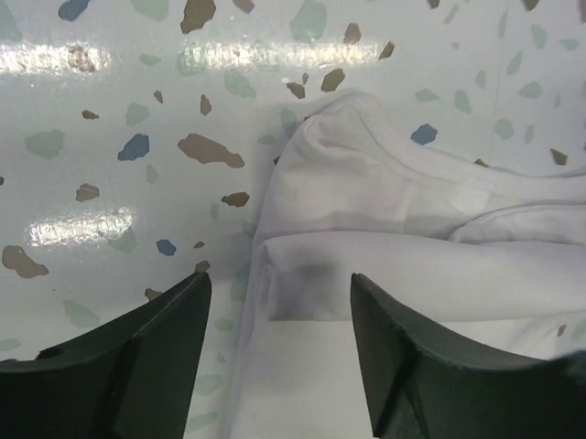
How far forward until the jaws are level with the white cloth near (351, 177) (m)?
Approx. 0.064 meters.
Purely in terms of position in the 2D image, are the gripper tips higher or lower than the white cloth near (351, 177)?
Lower.
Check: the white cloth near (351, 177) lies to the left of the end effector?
No.
